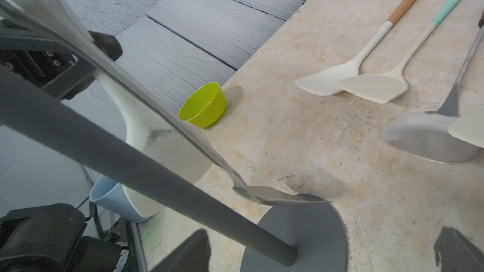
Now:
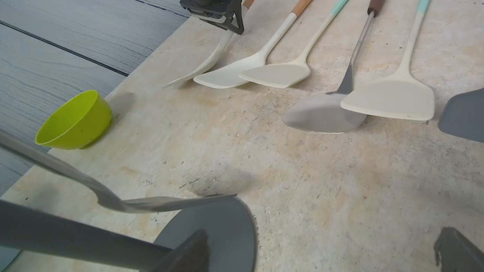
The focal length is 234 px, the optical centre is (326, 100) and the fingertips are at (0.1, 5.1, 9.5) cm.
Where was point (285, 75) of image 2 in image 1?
[381, 89]
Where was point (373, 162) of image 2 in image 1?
[482, 200]
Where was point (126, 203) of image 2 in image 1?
[253, 194]
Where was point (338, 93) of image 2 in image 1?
[440, 115]
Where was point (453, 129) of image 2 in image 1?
out of view
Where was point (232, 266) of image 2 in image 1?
[325, 269]
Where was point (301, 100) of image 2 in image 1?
[398, 117]
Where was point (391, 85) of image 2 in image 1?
out of view
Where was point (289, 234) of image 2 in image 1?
[381, 253]
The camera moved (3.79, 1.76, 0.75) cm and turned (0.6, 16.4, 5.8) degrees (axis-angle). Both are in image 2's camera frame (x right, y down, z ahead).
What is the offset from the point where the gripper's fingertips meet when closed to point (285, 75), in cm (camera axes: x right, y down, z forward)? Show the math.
Match in image 1: (381, 89)
Lens distortion: small
Corrected for the turn = (381, 89) rotated by (-0.6, -16.4, -5.8) degrees = (312, 90)
Shift in x = 312 - 285 = 27 px
Pixels from centre = 312 - 326 = -14 px
Depth = (focal length * move right - pixels from centre * move ahead) / shift = (234 * 3.79 - (-14) * 0.75) / 27 = (886.86 - (-10.5)) / 27 = 897.36 / 27 = 33.2 cm
Right of the camera ≈ -5.9 cm
Down from the camera ≈ -3.2 cm
From the fingertips = (right, down, depth) - fingertips = (-5.9, -3.2, 33.2) - (0.1, 5.1, 9.5) = (-6.0, -8.3, 23.7) cm
Between the fingers? no
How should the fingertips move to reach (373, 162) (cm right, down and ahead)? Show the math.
Match in image 1: (482, 200)
Lens distortion: small
Corrected for the turn = (482, 200) rotated by (-0.6, -16.4, -5.8) degrees = (407, 178)
Shift in x = 407 - 373 = 34 px
Pixels from centre = 407 - 326 = 81 px
Depth = (focal length * move right - pixels from centre * move ahead) / shift = (234 * 3.79 - 81 * 0.75) / 34 = (886.86 - 60.75) / 34 = 826.11 / 34 = 24.3 cm
Right of the camera ≈ 4.9 cm
Down from the camera ≈ 6.1 cm
From the fingertips = (right, down, depth) - fingertips = (4.9, 6.1, 24.3) - (0.1, 5.1, 9.5) = (4.8, 1.0, 14.8) cm
Between the fingers? no
